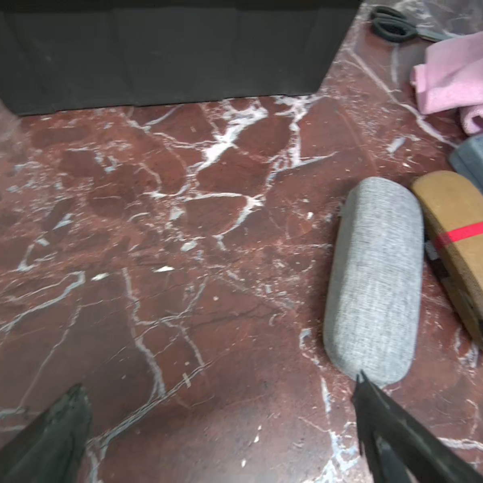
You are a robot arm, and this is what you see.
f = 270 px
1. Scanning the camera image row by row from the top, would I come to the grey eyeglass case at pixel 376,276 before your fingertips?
yes
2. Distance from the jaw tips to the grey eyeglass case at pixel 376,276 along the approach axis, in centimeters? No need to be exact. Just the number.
10
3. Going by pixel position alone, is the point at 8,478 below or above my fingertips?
below
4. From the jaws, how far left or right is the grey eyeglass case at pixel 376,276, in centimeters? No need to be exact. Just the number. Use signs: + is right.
11
